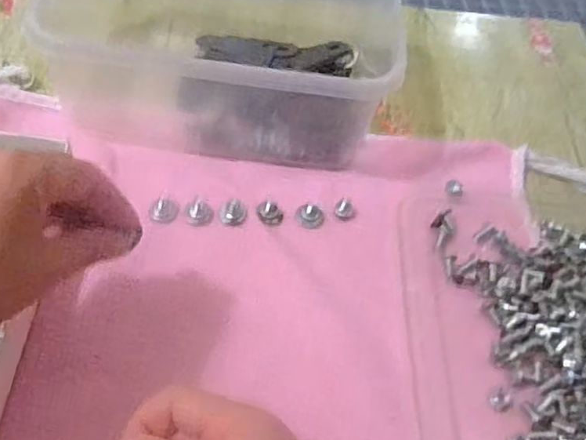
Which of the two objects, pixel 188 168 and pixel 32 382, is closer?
pixel 32 382

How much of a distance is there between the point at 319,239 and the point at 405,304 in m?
0.07

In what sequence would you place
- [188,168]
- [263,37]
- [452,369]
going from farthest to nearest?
1. [263,37]
2. [188,168]
3. [452,369]

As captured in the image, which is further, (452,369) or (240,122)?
(240,122)

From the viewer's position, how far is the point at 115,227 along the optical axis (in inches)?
10.77

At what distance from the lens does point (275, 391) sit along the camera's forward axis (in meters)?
0.33

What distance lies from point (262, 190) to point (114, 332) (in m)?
0.14

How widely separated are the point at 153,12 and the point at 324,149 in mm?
218

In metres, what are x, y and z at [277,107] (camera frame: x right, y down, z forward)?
(-0.012, -0.083, 0.439)

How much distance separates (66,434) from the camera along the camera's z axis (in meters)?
0.30

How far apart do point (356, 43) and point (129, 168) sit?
0.23 m

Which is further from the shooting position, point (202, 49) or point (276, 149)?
point (202, 49)

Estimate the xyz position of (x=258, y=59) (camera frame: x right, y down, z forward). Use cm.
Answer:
(-2.8, -12.9, 48.1)

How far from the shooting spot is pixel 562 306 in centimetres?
37.4

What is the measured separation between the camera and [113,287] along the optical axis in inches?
13.73

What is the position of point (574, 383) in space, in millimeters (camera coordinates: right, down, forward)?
(152, 89, 345)

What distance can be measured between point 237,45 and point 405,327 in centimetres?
27.0

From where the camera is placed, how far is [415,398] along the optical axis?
33.3cm

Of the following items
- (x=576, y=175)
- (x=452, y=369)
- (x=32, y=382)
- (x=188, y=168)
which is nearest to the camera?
(x=32, y=382)

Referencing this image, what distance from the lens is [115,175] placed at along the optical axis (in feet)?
1.29

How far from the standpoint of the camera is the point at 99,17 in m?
0.50

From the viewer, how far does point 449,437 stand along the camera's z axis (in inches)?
12.77

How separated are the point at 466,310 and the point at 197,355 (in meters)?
0.16
